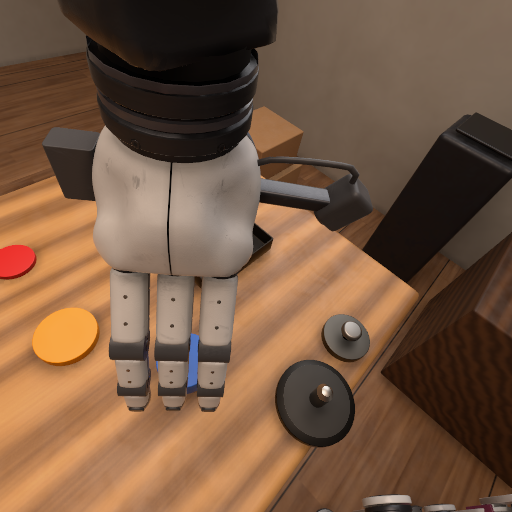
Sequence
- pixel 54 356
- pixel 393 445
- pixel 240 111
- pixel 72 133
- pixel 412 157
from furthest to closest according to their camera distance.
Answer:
pixel 412 157
pixel 393 445
pixel 54 356
pixel 72 133
pixel 240 111

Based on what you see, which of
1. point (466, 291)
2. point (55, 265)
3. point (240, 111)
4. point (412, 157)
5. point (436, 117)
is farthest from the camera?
point (412, 157)

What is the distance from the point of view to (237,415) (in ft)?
1.234

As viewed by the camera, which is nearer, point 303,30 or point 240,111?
point 240,111

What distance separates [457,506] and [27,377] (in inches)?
52.63

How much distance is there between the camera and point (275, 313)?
465 mm

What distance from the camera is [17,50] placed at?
2.196 metres

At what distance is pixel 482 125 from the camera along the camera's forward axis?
108.7 centimetres

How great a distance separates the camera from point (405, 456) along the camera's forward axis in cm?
110.9

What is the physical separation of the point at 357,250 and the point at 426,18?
1.278m

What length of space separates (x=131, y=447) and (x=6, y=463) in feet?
0.389

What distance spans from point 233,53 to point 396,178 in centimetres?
180.9

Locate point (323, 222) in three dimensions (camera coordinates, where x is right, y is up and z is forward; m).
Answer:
(0.035, 0.017, 0.165)

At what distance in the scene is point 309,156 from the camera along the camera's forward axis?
79.82 inches

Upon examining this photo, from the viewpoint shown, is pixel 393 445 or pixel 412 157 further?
pixel 412 157

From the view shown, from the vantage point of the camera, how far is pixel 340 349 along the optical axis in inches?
17.08

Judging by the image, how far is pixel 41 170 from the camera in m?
1.661

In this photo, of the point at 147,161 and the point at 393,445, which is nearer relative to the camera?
the point at 147,161

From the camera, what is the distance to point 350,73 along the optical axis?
5.198ft

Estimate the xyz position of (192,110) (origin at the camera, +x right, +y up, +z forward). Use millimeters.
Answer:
(-20, 46, 101)

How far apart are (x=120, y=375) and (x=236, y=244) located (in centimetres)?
10.3

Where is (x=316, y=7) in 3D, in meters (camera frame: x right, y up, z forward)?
(0.293, 1.204, 1.535)

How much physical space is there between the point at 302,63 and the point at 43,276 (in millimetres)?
1772
